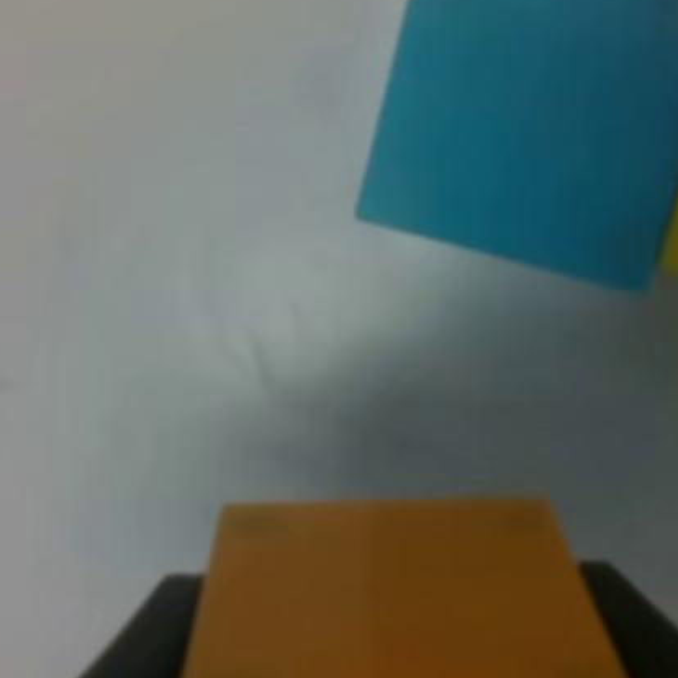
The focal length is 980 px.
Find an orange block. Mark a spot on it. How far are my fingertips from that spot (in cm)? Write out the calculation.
Where the fingertips would meet: at (375, 628), depth ~ 12.0 cm
Orange block: at (367, 631), depth ~ 9.9 cm
Ahead = object depth - fingertip depth = 9.9 - 12.0 = -2.1 cm
Right of the fingertips ~ -0.2 cm
Down from the fingertips ~ -0.5 cm
Total distance = sqrt(ahead**2 + right**2 + down**2) = sqrt((-2.1)**2 + (-0.2)**2 + (-0.5)**2) = 2.2 cm
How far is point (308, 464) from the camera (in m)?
0.181
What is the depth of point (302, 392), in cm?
18.0
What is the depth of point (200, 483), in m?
0.185
